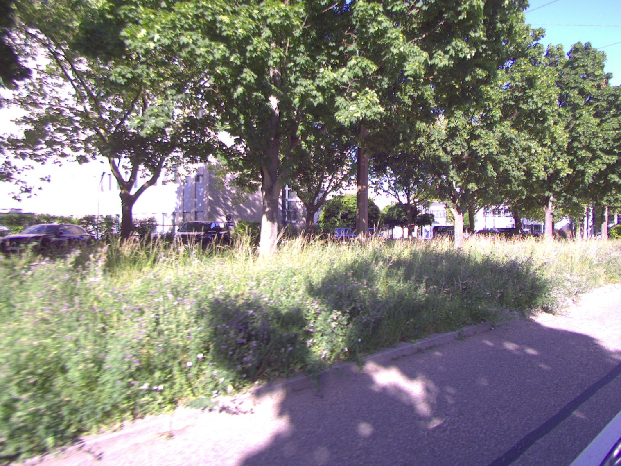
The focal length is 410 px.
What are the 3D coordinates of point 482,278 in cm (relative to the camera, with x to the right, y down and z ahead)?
(278, 71, 654)

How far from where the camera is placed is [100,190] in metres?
47.1

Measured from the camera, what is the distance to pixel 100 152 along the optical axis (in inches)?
463

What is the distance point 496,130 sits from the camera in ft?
56.0

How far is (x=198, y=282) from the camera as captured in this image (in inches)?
219

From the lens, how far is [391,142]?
44.6ft

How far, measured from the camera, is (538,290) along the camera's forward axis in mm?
7305

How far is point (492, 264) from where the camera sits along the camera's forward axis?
293 inches

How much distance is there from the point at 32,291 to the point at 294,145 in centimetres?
962

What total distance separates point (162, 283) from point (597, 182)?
113 feet

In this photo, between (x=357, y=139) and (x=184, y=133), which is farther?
(x=357, y=139)

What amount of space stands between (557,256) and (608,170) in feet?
76.3

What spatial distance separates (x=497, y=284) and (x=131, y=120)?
804 cm

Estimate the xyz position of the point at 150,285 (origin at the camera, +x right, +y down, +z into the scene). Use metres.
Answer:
(-1.83, 0.58, 4.70)

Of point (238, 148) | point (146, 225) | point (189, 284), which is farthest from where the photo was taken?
point (146, 225)

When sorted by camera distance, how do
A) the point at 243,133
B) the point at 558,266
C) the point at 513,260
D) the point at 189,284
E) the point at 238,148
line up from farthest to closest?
the point at 238,148, the point at 243,133, the point at 558,266, the point at 513,260, the point at 189,284

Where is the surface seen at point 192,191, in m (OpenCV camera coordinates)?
(-10.56, -3.56, 36.37)

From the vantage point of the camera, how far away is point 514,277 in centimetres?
714

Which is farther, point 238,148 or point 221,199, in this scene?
point 221,199

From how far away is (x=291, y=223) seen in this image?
37555 mm

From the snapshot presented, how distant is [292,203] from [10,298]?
3923 centimetres

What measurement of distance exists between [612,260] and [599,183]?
23889mm
